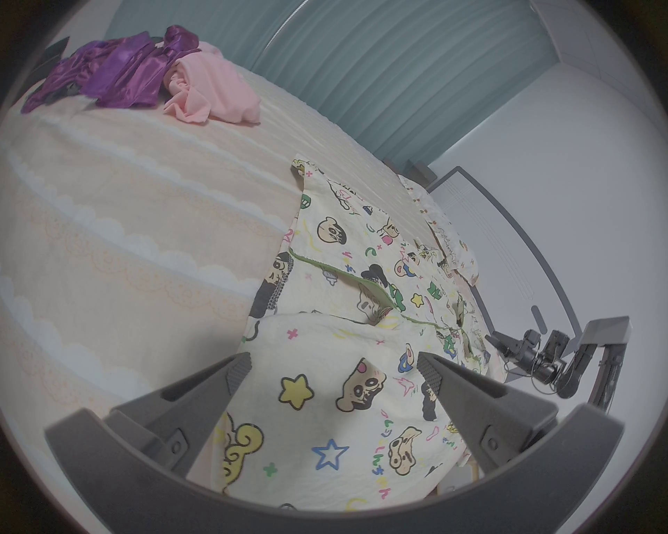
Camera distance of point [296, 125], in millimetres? roughly 405 millimetres
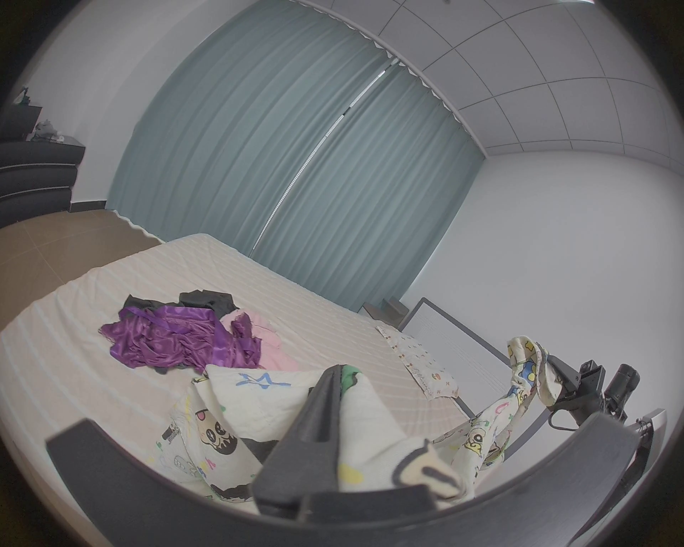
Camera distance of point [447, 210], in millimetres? roughly 1874 millimetres
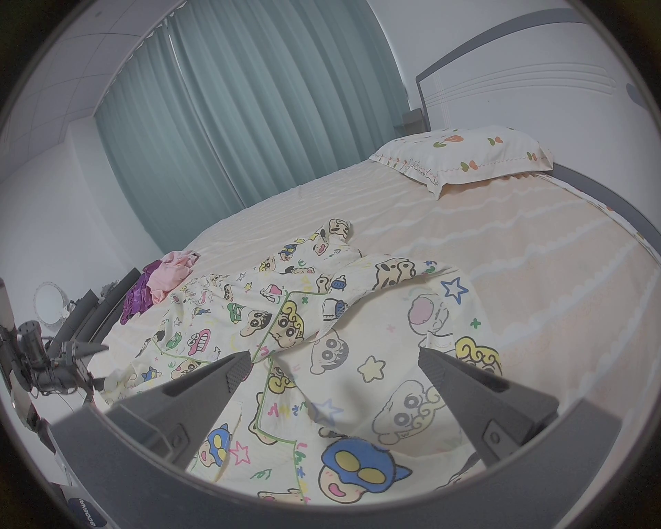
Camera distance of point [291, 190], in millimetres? roughly 1132 millimetres
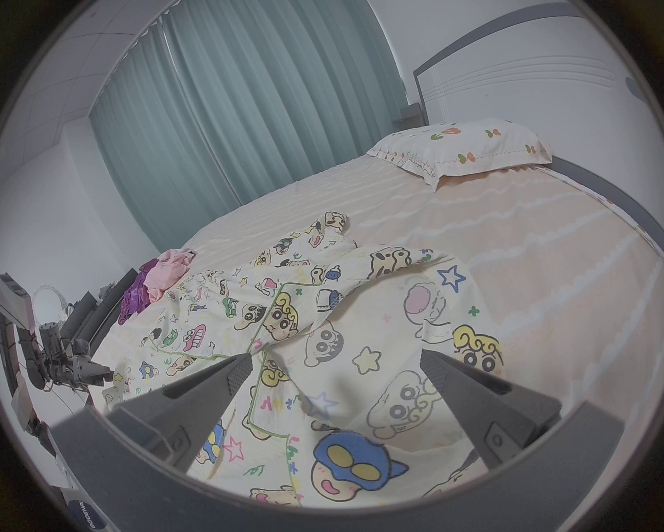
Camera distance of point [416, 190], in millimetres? roughly 341 millimetres
